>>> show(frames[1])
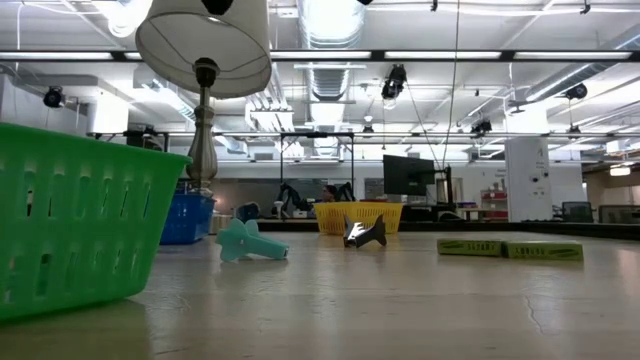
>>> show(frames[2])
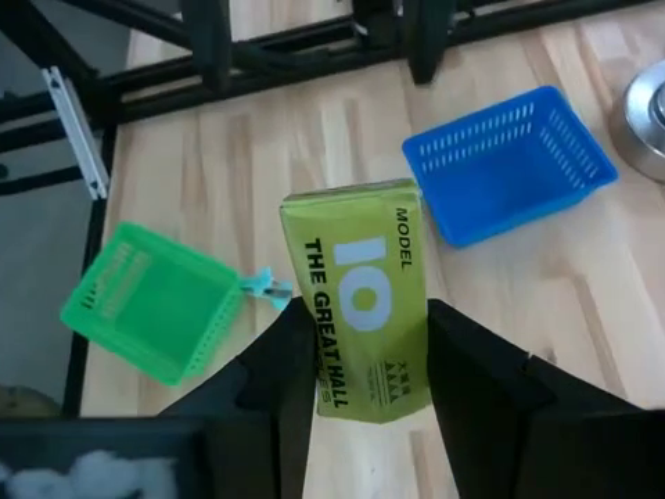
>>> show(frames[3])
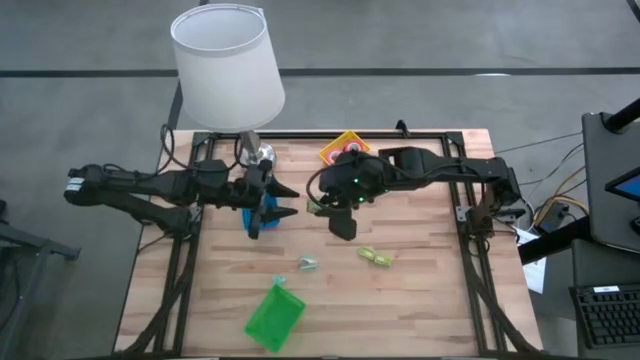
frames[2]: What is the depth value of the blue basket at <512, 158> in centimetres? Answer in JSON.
{"value_cm": 45.7}
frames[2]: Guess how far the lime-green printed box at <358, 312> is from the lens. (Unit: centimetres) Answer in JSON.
{"value_cm": 9.7}
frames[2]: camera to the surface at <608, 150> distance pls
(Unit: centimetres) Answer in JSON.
{"value_cm": 44.0}
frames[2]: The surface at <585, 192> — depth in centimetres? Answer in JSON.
{"value_cm": 36.7}
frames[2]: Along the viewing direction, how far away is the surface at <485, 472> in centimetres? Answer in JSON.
{"value_cm": 7.8}
